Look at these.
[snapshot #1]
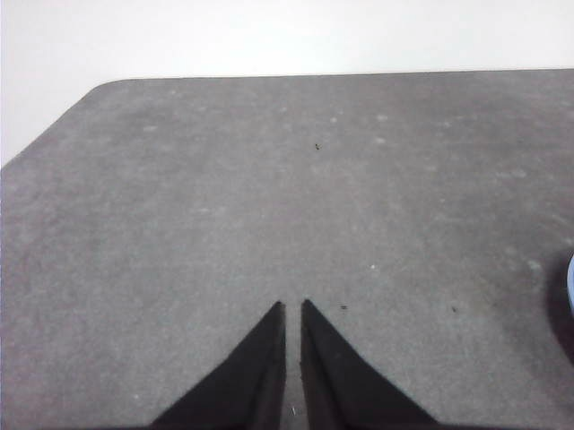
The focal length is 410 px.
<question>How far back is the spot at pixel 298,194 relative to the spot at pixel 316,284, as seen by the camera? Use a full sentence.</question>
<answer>The offset in depth of the spot at pixel 298,194 relative to the spot at pixel 316,284 is 9.8 cm.</answer>
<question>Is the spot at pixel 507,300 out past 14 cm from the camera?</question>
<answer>yes</answer>
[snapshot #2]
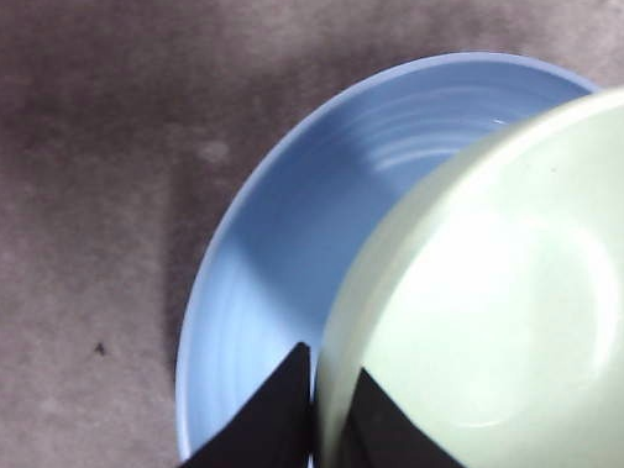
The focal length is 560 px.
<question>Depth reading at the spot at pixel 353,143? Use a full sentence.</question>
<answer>The range from the camera to the spot at pixel 353,143 is 17.9 cm.</answer>
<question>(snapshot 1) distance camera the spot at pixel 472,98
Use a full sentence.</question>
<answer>The range from the camera to the spot at pixel 472,98 is 58.8 cm.</answer>
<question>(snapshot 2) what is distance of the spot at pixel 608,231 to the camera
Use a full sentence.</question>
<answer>From where the picture was taken, the spot at pixel 608,231 is about 15.4 cm away.</answer>
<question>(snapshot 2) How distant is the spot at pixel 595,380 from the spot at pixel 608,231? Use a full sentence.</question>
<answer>distance from the spot at pixel 608,231 to the spot at pixel 595,380 is roughly 4.3 cm</answer>
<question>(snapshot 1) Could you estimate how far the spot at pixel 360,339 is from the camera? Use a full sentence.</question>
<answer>The spot at pixel 360,339 lies at roughly 25.0 cm from the camera.</answer>
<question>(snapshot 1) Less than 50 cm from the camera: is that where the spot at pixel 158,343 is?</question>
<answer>yes</answer>
